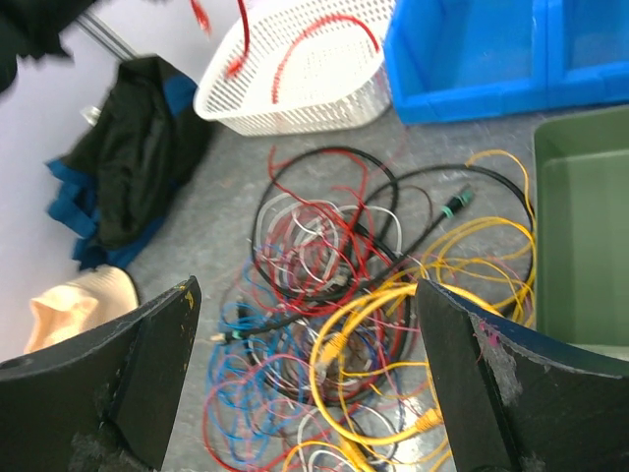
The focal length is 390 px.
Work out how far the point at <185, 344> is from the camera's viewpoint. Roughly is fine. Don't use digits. thirteen centimetres
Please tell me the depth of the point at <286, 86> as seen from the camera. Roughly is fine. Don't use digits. sixty-six centimetres
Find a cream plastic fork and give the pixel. no cream plastic fork in view
